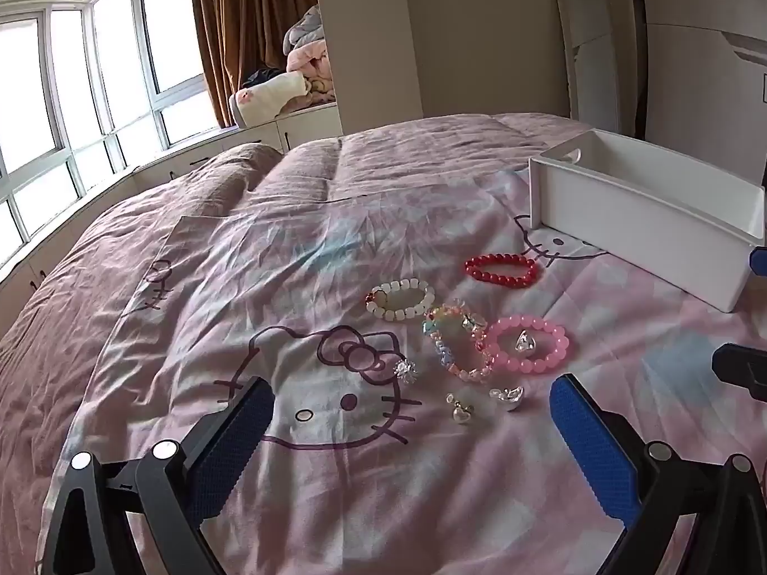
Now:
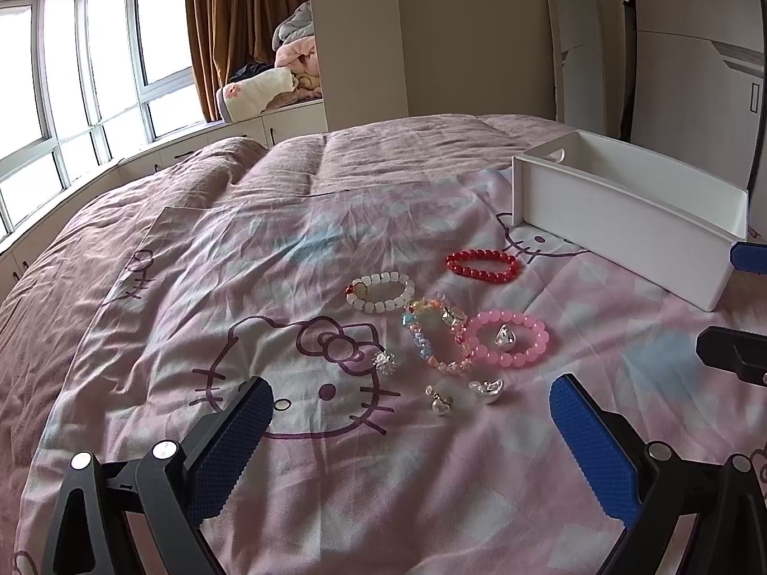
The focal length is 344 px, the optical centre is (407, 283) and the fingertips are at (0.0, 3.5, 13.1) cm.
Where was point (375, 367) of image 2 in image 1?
[396, 376]
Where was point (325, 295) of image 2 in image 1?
[345, 303]
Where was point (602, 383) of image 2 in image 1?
[621, 388]
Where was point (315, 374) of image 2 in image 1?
[336, 384]
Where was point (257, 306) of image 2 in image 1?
[277, 316]
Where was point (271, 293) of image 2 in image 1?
[290, 303]
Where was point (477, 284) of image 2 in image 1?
[497, 289]
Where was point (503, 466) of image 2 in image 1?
[524, 474]
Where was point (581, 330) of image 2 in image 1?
[601, 334]
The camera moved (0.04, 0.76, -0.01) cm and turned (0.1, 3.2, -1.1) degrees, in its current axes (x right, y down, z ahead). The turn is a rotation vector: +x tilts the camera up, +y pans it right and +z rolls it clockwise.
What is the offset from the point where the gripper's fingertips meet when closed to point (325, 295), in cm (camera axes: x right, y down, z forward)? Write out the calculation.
In image 1: (345, 303)
Lens distortion: small
With the camera's turn undone = (345, 303) rotated by (-0.1, -3.2, 1.1) degrees = (325, 302)
Shift in y = 302 - 295 = 7 px, too small to triangulate
Depth by eye ~ 33.8 cm
Right of the camera ~ -8.3 cm
Down from the camera ~ 1.2 cm
From the fingertips = (right, down, depth) - fingertips = (-8.3, 1.2, 33.8) - (0.0, 3.5, 13.1) = (-8.3, -2.3, 20.7) cm
If I closed now, would that point be between the fingertips? no
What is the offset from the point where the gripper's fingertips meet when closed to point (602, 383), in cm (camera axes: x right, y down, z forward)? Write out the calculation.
In image 1: (621, 388)
Lens distortion: too large to triangulate
Depth by eye ~ 24.2 cm
Right of the camera ~ 16.0 cm
Down from the camera ~ 8.2 cm
From the fingertips = (right, down, depth) - fingertips = (16.0, 8.2, 24.2) - (0.0, 3.5, 13.1) = (16.0, 4.7, 11.1) cm
If I closed now, would that point be between the fingertips? no
